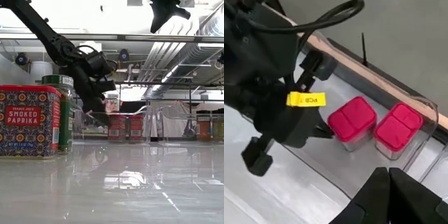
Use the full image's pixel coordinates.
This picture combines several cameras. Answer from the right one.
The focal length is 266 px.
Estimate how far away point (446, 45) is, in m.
1.487
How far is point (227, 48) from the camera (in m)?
0.218
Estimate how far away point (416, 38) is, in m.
1.511
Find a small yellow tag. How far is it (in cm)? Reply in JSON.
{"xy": [304, 100], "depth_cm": 28.1}
